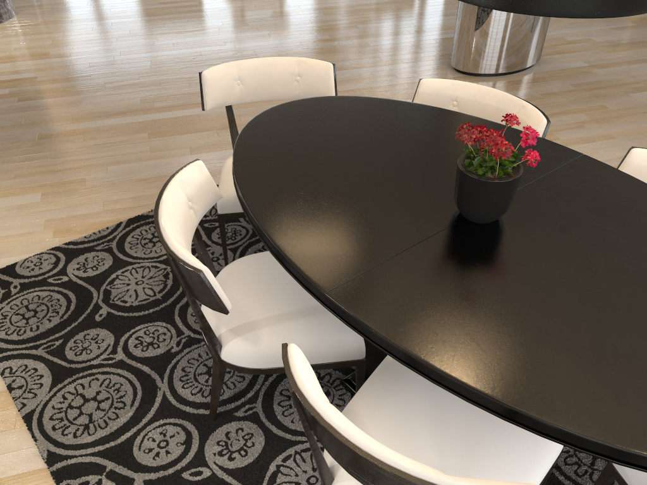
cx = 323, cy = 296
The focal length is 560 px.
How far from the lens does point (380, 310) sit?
1407 mm

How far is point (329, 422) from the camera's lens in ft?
3.69

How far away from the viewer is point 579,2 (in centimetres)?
105

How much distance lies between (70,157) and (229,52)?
6.83 feet

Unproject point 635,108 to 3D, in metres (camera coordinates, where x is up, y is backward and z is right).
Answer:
(1.37, -4.10, 2.30)

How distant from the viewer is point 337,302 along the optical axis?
143cm

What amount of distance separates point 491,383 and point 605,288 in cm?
49

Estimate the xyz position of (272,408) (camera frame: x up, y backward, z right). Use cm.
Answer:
(-42, -211, -19)

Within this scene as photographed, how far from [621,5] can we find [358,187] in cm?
92

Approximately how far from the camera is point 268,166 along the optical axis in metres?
1.95

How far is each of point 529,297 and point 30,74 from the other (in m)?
4.72

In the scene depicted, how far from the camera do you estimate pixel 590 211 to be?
1.73 meters

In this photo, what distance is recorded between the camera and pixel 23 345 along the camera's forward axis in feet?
7.69

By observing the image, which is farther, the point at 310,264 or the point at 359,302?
the point at 310,264

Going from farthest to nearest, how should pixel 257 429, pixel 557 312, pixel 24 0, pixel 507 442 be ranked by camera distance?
pixel 24 0, pixel 257 429, pixel 507 442, pixel 557 312

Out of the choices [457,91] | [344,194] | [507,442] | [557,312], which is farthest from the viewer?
[457,91]

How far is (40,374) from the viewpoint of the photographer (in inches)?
87.7

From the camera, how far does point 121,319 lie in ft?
8.04

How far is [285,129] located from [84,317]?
1.21 m

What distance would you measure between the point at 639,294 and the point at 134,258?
2215mm

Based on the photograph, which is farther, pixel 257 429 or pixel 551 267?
pixel 257 429

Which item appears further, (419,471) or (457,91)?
(457,91)

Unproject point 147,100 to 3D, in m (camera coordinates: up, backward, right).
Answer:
(1.49, -4.23, -1.34)
